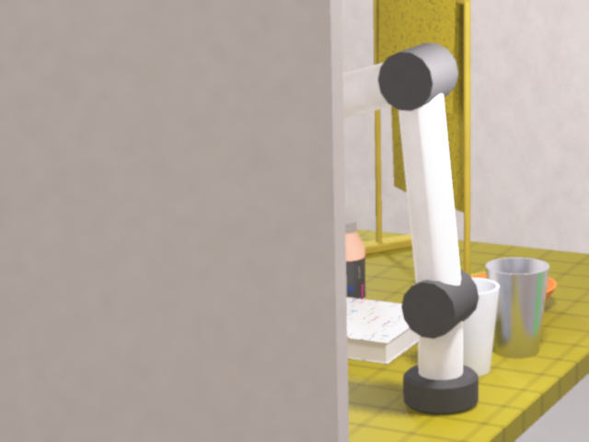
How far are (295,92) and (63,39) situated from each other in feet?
0.74

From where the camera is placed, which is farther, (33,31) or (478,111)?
(478,111)

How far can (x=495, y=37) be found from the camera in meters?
4.75

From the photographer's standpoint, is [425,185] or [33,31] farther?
[425,185]

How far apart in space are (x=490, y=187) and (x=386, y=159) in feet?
1.31

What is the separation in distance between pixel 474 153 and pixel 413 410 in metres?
3.01

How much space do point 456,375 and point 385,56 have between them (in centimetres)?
68.0

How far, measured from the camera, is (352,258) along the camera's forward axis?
7.425ft

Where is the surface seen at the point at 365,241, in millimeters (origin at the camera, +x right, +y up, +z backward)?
(103, -30, -2575)

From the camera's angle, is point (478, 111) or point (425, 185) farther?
point (478, 111)

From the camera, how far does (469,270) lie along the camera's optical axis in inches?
93.50

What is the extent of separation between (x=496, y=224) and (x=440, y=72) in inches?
120.48

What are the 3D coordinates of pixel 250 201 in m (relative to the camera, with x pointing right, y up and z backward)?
(-0.036, 0.016, -1.478)

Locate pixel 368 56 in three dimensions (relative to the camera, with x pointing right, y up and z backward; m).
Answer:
(0.213, 0.473, -5.127)

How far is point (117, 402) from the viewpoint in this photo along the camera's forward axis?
1592 millimetres

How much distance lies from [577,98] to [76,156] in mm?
3182

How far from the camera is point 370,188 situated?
17.133 ft

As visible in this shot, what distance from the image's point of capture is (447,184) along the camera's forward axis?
1.88 m

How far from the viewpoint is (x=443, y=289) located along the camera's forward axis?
1.88m

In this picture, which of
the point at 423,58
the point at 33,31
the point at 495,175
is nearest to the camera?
the point at 33,31

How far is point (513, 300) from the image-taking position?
6.770ft

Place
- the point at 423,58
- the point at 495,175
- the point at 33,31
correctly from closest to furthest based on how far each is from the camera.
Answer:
the point at 33,31
the point at 423,58
the point at 495,175

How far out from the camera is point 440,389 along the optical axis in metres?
1.90
